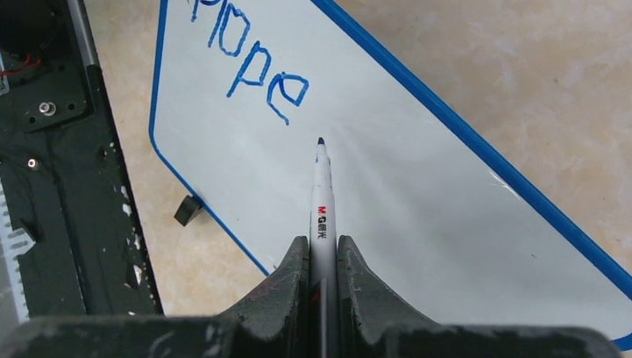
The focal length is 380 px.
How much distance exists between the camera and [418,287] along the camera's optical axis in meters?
0.215

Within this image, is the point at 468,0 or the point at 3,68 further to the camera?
the point at 3,68

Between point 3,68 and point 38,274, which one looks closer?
point 38,274

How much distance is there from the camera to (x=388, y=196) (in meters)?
0.196

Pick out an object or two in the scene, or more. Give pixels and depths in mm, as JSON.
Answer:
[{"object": "marker", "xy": [321, 199], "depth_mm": 147}]

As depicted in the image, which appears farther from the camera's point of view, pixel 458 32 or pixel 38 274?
pixel 38 274

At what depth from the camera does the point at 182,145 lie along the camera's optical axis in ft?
0.994

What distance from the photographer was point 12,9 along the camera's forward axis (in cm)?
33.7

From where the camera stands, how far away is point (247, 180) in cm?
26.9

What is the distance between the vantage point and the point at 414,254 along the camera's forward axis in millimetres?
205

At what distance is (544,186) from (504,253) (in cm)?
18.2

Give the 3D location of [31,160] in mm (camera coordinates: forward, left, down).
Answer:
(371, 268, -17)

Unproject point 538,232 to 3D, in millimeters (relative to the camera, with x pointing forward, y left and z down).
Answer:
(155, -95, 23)

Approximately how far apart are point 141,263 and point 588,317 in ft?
1.124

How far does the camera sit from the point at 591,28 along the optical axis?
32.3 cm

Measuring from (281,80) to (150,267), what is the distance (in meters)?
0.240

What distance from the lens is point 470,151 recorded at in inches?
6.22

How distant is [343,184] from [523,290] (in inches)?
4.15
